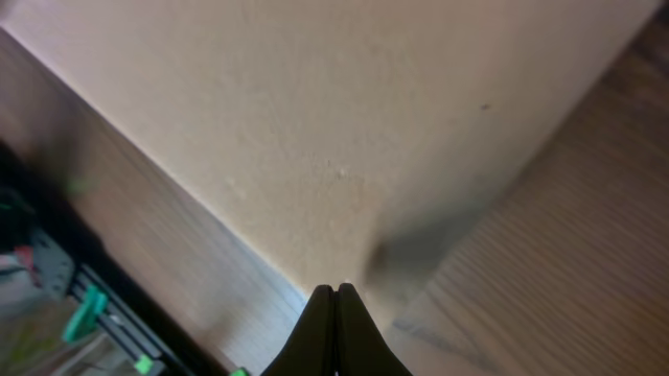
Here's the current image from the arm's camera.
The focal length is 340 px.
> If you measured from the camera, how much farther would the point at [581, 45] be than the point at [315, 302]?
3.8 inches
> If you measured from the camera, how much farther would the point at [104, 301] be than the point at [438, 20]?
6.0 inches
> If you measured from the camera, how much farther would the point at [112, 153] be than the point at [515, 179]?
4.8 inches
> need distance the point at [104, 301] to the point at [228, 264]
6.1 inches
> distance from camera to the point at [228, 264]?
12.0 inches
> Measure the point at [515, 179] to the point at [438, 20], straight line.
4.1 inches
